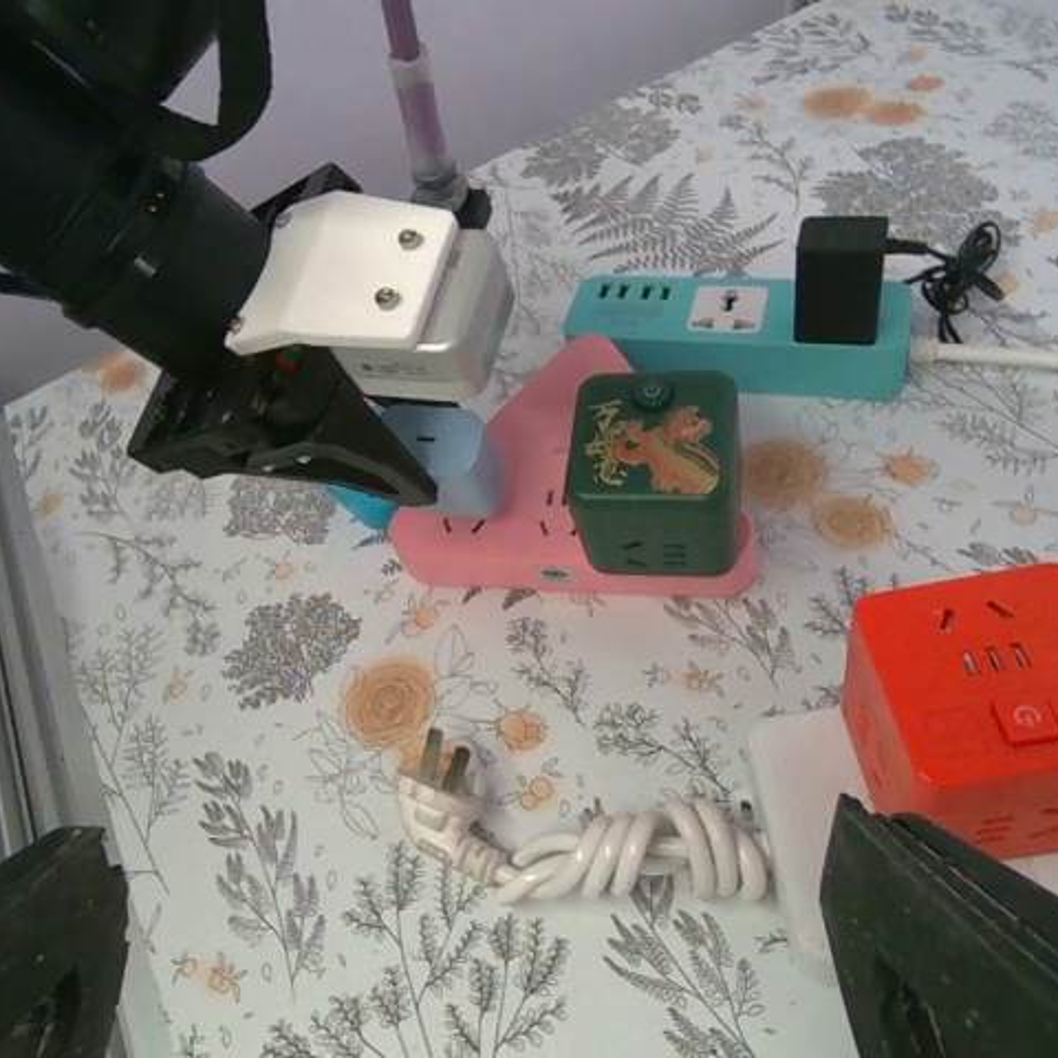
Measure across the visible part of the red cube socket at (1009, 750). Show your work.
True size ≈ 7.8 cm
Edges: (979, 577), (1028, 855)
Size in pixels = √((1028 − 979)² + (855 − 577)²) = 282 px
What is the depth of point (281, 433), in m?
0.30
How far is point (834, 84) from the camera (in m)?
0.62
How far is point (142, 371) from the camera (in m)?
0.59
